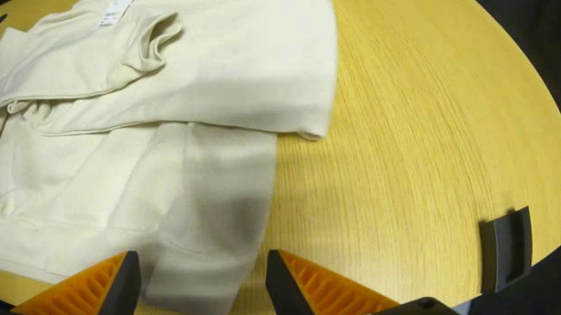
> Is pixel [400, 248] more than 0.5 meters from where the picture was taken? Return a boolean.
false
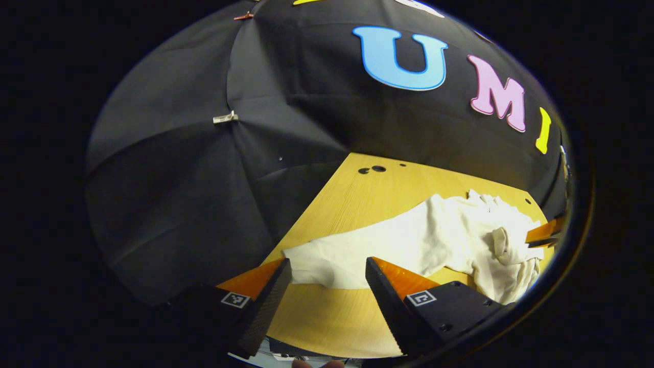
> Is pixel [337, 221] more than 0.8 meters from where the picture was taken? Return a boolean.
false
